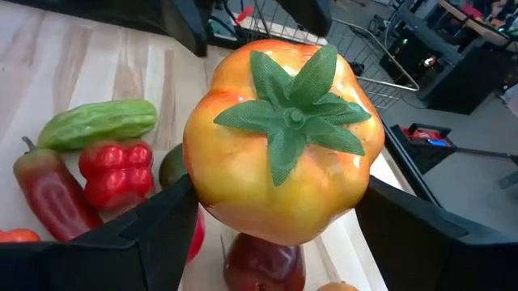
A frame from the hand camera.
(1) Measured only along the gripper's pointing direction, how far away from the fingertips is the long red chili at (49, 185)? [inches]
Solution: approx. 4.1 in
(2) How far does the hand need to go straight ahead to be even with the red bell pepper at (116, 162)? [inches]
Solution: approx. 4.3 in
(3) For alignment with the red bell pepper at (116, 162), is a rightward move of the end effector required? Return a boolean.
Solution: false
(4) How far should the hand move laterally to line up with the long red chili at (49, 185)? [inches]
Solution: left: 7.6 in
(5) Camera frame question: should the TCP go up or down to point at the orange-yellow toy tomato?
Solution: up
